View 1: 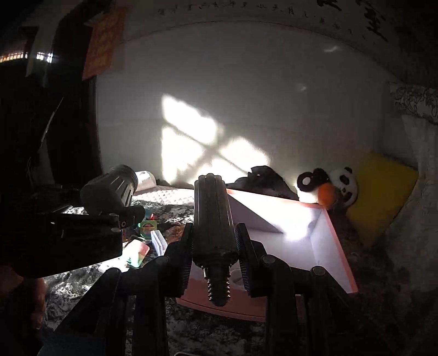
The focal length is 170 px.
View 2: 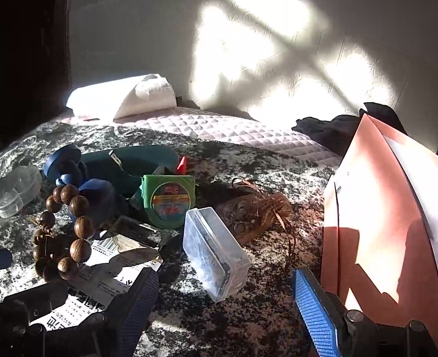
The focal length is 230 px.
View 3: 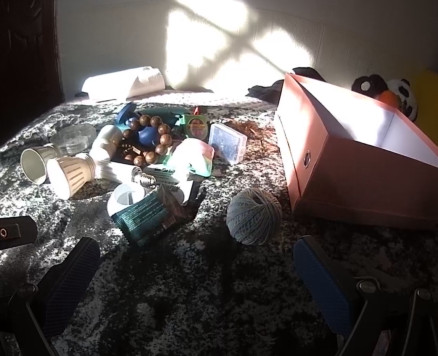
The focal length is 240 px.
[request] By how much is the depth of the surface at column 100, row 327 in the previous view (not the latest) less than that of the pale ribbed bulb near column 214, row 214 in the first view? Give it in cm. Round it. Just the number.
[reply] 6
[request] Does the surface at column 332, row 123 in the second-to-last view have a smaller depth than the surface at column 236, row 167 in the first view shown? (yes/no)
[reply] yes
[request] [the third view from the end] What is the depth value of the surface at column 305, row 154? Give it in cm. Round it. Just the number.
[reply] 68
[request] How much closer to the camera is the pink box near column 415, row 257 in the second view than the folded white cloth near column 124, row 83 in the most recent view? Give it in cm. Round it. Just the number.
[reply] 50
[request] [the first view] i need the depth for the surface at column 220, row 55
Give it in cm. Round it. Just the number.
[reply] 58
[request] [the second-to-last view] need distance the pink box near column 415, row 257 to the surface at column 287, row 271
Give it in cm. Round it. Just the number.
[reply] 14
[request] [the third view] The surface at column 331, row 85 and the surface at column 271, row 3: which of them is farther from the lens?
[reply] surface at column 271, row 3
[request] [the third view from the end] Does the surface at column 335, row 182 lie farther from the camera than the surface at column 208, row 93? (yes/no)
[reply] no
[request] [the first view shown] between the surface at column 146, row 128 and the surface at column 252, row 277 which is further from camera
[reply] surface at column 146, row 128
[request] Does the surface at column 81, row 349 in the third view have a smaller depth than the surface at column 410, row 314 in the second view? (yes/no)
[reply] no
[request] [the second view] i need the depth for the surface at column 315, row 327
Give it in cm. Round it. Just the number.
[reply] 7
